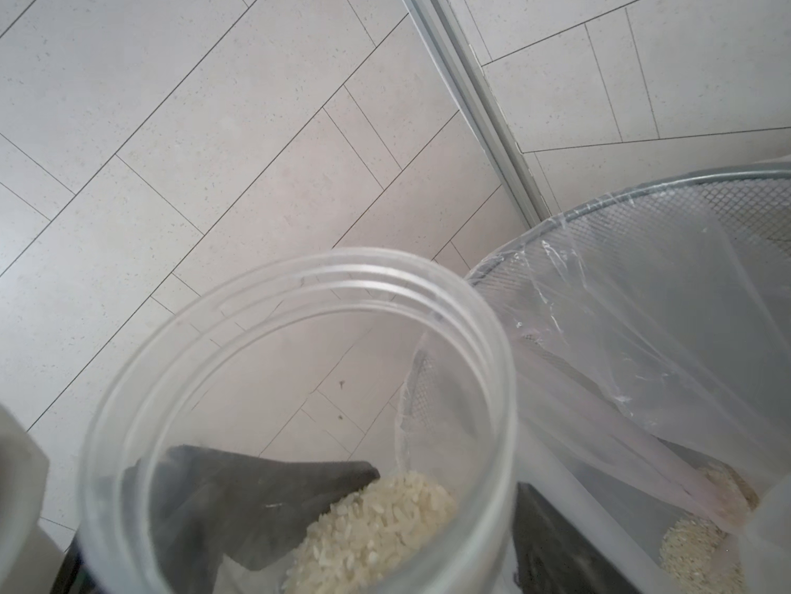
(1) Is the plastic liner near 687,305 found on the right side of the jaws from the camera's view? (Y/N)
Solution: Y
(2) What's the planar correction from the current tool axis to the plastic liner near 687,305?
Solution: 21.4 cm right; 2.1 cm down
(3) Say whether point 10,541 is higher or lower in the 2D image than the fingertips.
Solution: lower
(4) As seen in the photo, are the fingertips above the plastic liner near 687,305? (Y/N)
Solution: N
